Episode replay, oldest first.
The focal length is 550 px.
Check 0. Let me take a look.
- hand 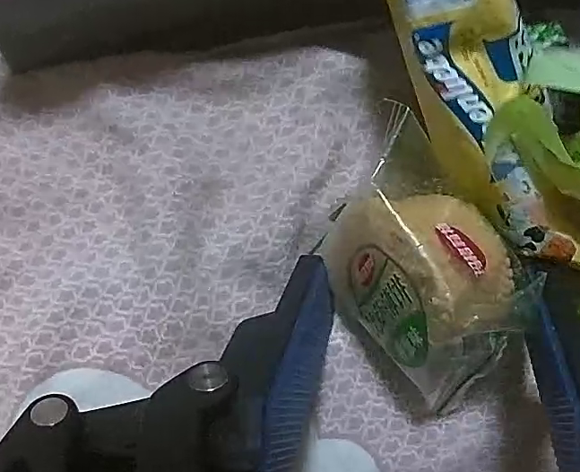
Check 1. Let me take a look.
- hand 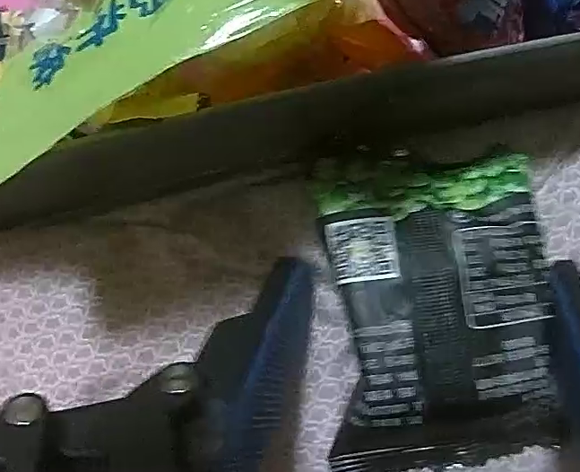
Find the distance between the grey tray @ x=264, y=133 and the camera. About 110 millimeters.
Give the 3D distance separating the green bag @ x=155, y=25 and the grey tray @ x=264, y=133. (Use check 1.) About 32 millimeters.
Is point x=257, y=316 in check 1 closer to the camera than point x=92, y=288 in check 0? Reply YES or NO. YES.
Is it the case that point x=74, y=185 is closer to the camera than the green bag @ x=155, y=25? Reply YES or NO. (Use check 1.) NO.
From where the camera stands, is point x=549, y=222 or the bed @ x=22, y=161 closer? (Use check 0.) Point x=549, y=222.
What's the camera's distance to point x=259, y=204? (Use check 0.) About 135 millimeters.
